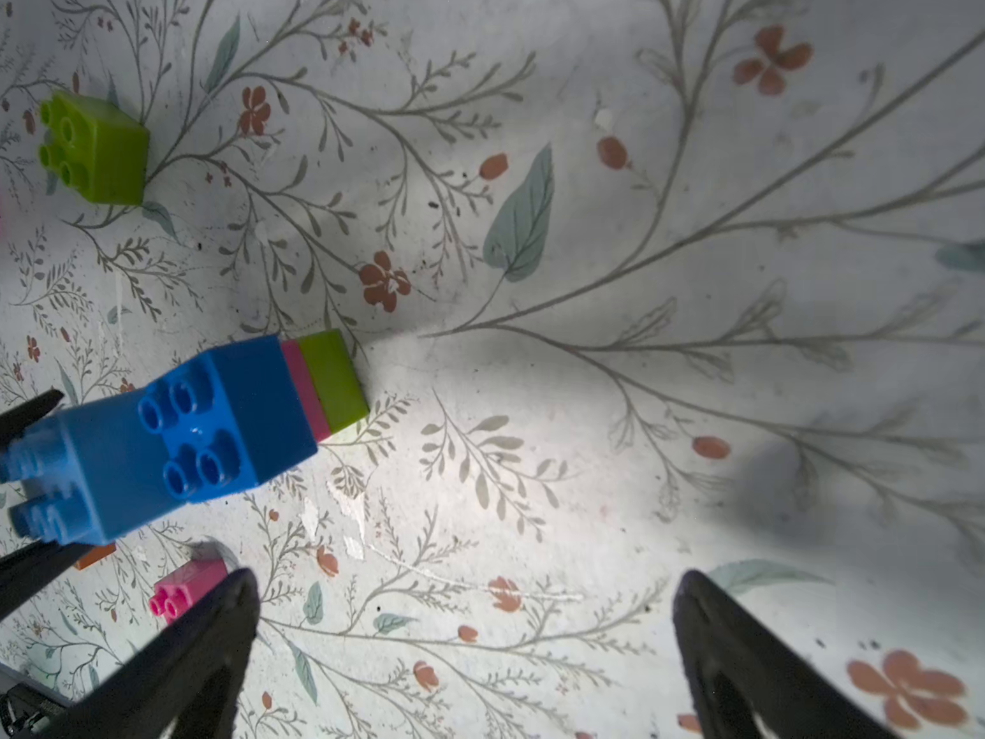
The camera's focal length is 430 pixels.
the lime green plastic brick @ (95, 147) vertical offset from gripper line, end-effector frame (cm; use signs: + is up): 7.9
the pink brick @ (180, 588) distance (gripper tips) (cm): 18.8
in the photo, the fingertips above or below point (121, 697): above
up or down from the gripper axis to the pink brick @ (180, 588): down
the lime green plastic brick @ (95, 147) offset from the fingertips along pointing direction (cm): 11.9
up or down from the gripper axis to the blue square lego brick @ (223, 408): up
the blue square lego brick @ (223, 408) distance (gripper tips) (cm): 6.8
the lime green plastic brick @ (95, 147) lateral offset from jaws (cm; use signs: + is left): 14.8
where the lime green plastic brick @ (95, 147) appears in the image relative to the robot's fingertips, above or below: above
